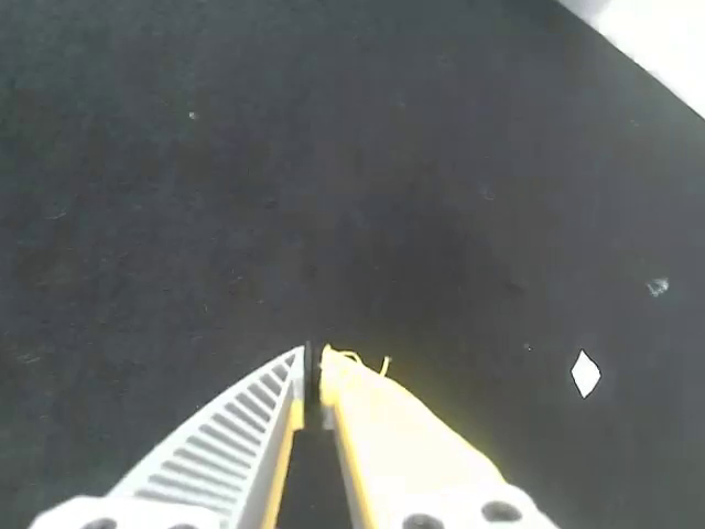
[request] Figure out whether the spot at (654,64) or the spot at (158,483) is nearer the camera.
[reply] The nearer one is the spot at (158,483).
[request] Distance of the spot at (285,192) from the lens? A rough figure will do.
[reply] I'd say 30cm.
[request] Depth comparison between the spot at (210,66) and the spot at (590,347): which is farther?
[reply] My answer is the spot at (590,347).
